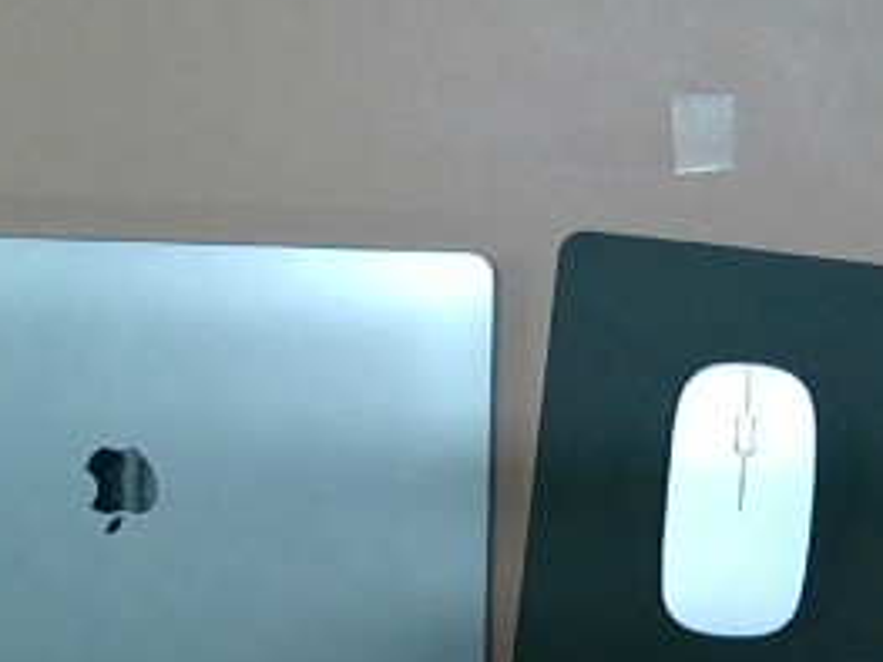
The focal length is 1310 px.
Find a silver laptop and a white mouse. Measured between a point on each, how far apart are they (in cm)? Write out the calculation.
Silver laptop: at (115, 485), depth ≈ 54.1 cm
White mouse: at (747, 435), depth ≈ 53.0 cm
Difference across the image ≈ 26.2 cm
Depth difference = 54.1 - 53.0 = 1.1 cm
Distance = sqrt(difference across the image^2 + depth difference^2) = sqrt(26.2^2 + 1.1^2) = 26.2 cm
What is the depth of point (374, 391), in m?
0.53
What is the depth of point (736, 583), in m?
0.54
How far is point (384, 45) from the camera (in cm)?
51.9
